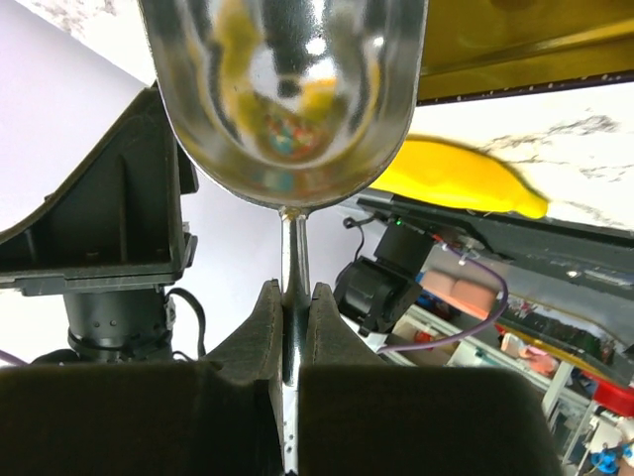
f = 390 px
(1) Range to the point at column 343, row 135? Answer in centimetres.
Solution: 10.2 cm
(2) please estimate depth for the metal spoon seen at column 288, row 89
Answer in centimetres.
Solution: 9.7 cm
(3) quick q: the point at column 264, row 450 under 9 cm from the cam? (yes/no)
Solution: Yes
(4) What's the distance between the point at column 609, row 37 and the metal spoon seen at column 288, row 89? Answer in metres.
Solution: 0.102 m
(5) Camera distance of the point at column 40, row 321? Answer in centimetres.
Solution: 56.5 cm
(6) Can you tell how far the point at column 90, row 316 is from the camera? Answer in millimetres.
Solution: 219 mm
